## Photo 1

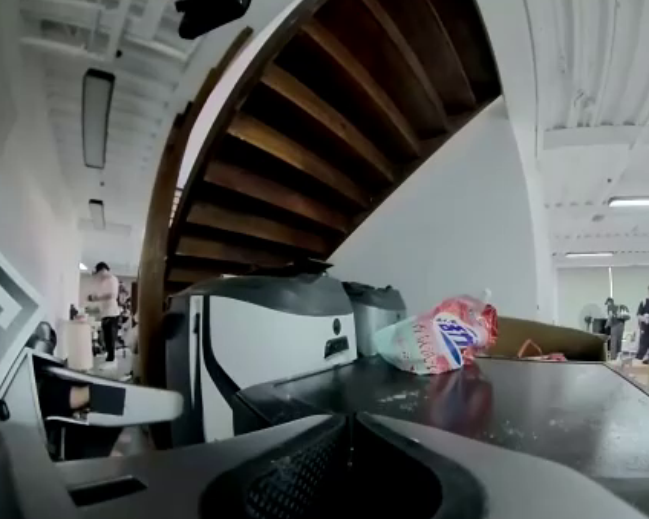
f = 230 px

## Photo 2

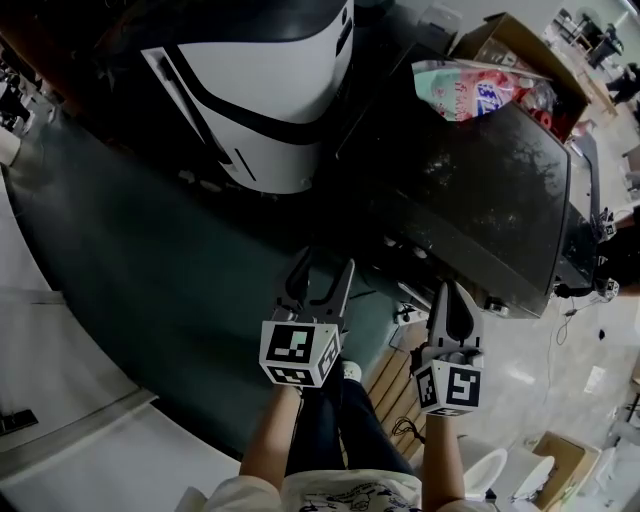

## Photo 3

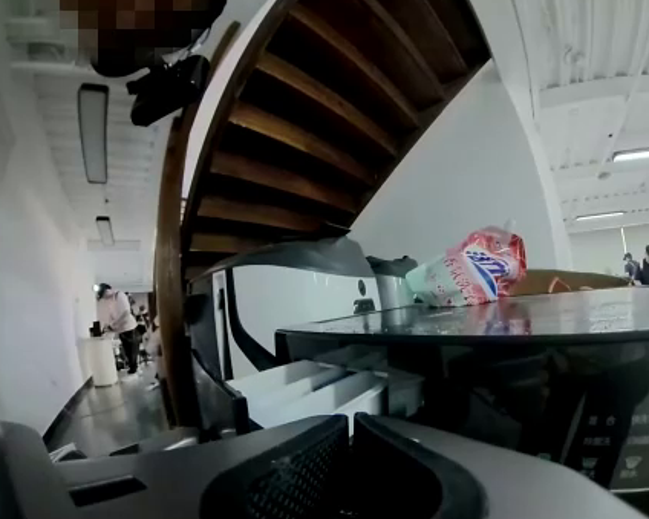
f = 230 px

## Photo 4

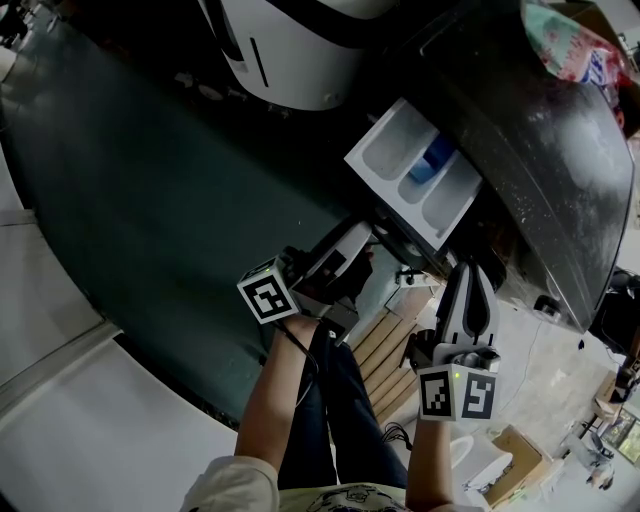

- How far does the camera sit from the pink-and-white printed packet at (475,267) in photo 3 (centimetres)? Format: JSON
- {"value_cm": 40}
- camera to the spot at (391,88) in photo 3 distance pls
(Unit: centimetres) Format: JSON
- {"value_cm": 134}
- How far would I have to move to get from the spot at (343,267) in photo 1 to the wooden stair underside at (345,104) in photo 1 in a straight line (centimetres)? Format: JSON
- {"value_cm": 127}
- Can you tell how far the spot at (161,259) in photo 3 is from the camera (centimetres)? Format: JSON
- {"value_cm": 141}
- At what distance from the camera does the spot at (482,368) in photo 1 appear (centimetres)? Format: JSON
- {"value_cm": 41}
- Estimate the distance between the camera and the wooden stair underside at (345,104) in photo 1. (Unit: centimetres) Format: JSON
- {"value_cm": 127}
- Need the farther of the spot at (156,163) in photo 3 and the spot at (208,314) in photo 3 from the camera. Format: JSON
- {"value": "spot at (156,163) in photo 3"}
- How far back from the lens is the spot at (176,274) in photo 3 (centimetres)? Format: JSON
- {"value_cm": 145}
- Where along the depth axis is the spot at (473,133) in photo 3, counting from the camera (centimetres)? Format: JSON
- {"value_cm": 138}
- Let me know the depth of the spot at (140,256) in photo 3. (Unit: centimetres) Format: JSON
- {"value_cm": 485}
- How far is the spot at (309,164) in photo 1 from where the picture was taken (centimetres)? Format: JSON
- {"value_cm": 143}
